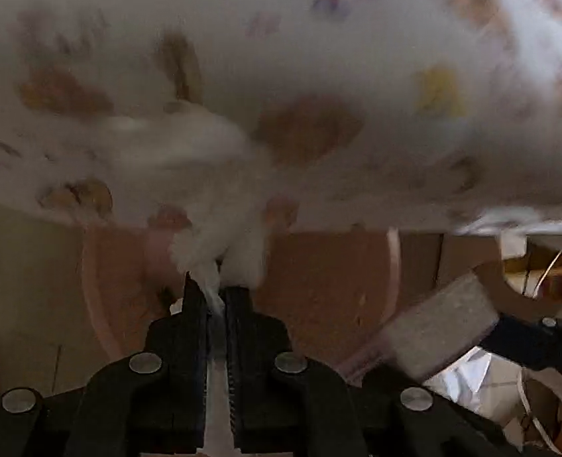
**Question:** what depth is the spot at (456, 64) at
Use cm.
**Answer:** 9.7

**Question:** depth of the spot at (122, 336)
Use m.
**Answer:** 0.262

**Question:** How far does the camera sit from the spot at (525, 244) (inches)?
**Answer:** 21.6

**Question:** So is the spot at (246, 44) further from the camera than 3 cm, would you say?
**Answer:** Yes

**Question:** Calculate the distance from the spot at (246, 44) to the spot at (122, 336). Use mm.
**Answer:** 240

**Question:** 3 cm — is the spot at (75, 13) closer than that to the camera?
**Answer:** No

